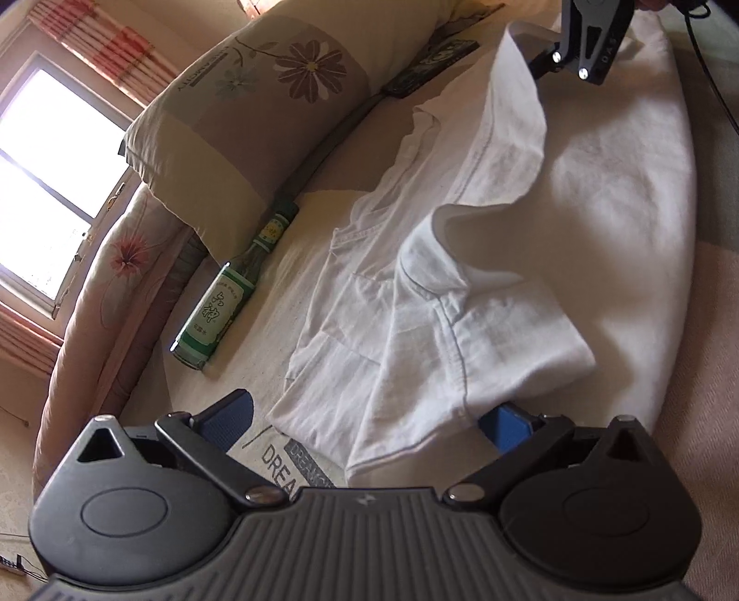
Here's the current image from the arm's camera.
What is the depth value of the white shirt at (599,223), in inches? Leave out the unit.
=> 6.0
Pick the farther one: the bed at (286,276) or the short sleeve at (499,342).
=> bed
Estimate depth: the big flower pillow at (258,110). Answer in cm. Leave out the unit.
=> 38.8
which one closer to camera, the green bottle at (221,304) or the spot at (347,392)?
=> spot at (347,392)
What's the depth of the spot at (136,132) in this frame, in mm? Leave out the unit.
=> 432
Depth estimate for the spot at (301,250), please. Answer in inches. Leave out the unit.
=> 14.1
